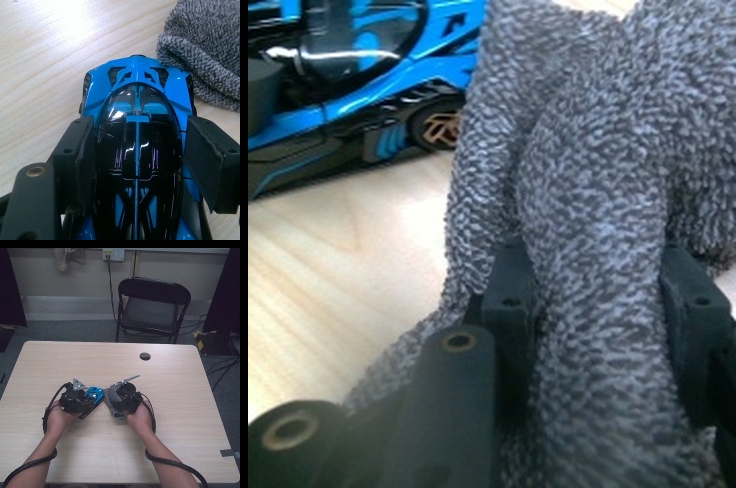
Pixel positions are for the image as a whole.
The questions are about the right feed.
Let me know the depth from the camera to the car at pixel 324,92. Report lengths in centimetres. It's 11.8 cm away.
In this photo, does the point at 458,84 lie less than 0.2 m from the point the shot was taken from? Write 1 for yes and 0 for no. 1
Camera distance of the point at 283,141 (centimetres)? Its depth is about 12.0 cm.
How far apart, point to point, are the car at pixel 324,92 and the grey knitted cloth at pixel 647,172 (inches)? Estimated: 3.5 in.
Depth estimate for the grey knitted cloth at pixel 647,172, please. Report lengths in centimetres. Roughly 6.7 cm.
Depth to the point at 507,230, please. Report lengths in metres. About 0.092 m.
